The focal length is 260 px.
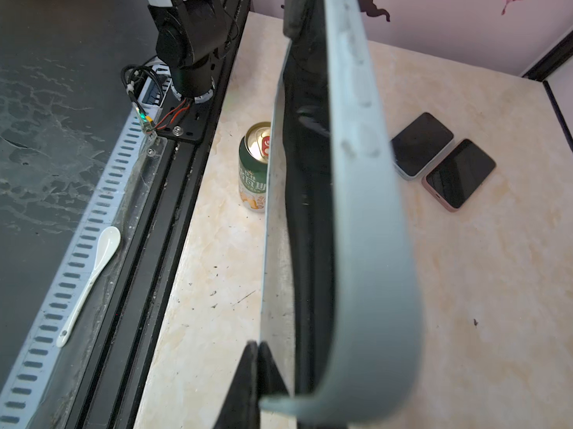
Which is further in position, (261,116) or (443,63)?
(443,63)

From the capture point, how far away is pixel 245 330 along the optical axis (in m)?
0.319

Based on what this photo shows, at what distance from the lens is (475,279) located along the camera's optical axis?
39.9 cm

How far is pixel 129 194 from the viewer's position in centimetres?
35.5

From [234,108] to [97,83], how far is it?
223 mm

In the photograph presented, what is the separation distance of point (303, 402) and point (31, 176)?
45.4 cm

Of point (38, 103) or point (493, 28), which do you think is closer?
point (38, 103)

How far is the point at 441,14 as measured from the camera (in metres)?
0.599

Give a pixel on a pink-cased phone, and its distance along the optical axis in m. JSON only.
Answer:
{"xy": [459, 174], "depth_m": 0.462}

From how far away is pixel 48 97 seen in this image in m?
0.390

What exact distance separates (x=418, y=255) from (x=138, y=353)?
0.389 meters

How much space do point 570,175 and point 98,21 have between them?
935 mm

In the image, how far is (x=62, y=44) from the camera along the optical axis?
1.420ft

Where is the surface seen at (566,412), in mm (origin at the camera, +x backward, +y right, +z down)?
(-348, 356, 235)

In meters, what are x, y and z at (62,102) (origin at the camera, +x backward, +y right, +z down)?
(-0.390, -0.345, -0.160)

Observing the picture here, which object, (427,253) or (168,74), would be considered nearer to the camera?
(427,253)

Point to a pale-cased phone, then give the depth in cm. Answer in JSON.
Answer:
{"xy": [420, 144], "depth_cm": 47.2}

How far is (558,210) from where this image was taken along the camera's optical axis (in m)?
0.481

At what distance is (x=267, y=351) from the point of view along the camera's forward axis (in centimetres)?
9.1
